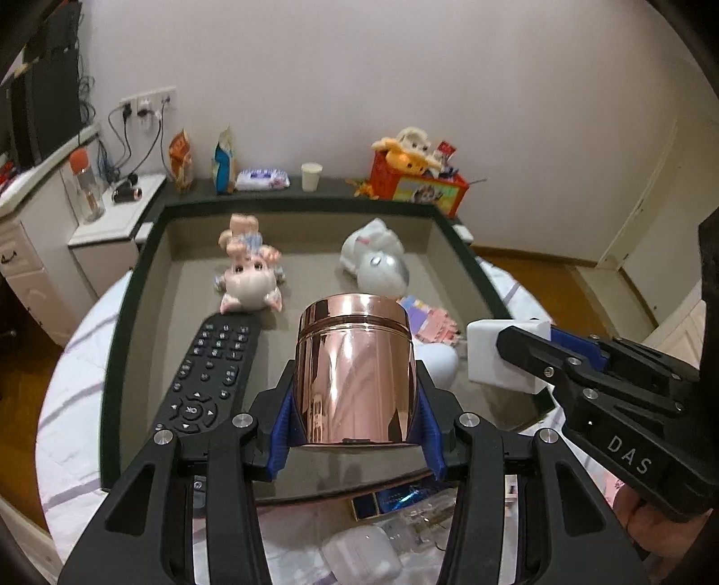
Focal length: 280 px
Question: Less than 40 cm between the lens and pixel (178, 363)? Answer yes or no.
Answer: Yes.

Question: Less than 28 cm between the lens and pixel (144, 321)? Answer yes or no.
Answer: Yes.

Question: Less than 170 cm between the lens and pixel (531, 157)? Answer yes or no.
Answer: Yes.

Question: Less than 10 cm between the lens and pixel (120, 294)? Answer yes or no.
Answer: No.

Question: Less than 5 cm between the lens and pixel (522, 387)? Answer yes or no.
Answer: No.

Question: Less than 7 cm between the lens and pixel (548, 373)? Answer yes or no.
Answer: No.

